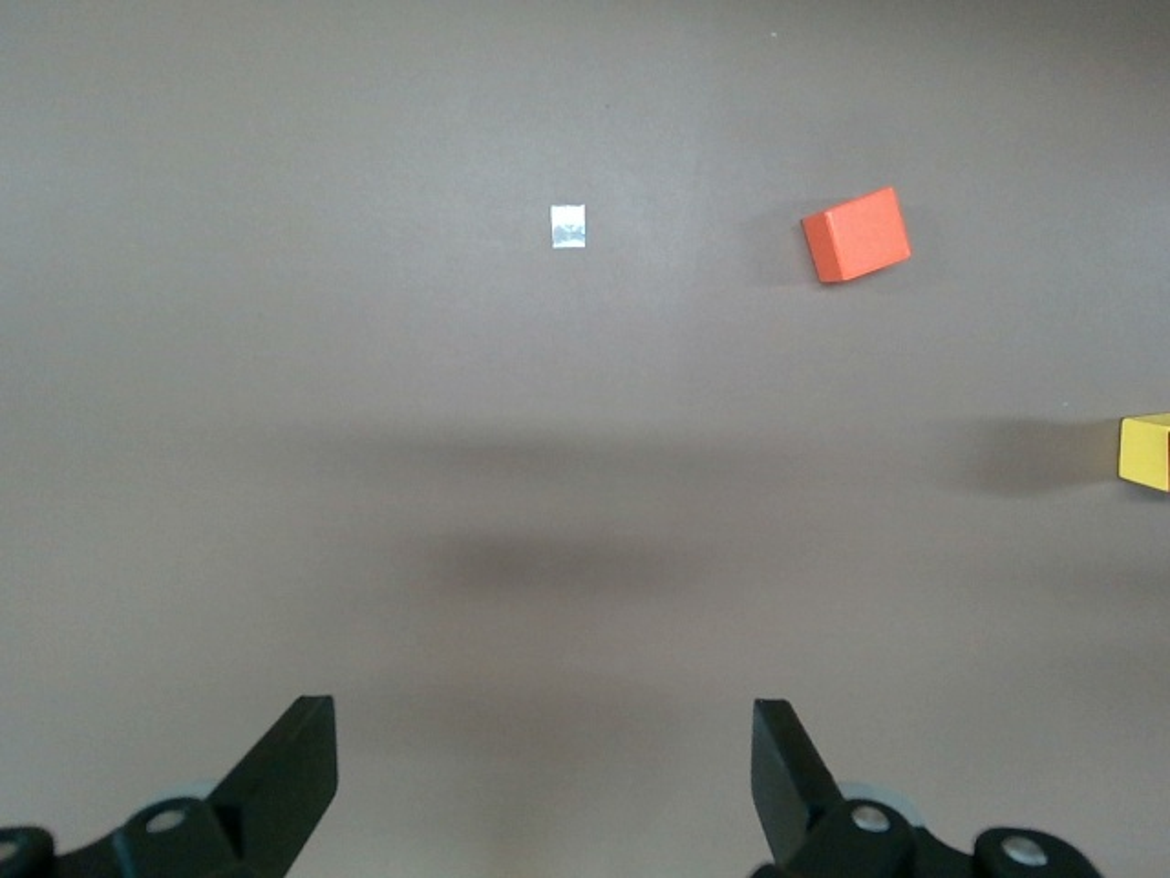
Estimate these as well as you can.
Q: Toward the small deep red matte cube at pixel (860, 238): must the yellow block at pixel (1143, 461) shift left or right in the frame?
A: left
Q: Vertical direction only, in the image: which way is the small deep red matte cube at pixel (860, 238) from the yellow block at pixel (1143, 461), up or down?
A: up
Q: Would a 10 centimetres gap between the fingers be too small for the small deep red matte cube at pixel (860, 238)? Write 1 for yes and 0 for no.
A: 0
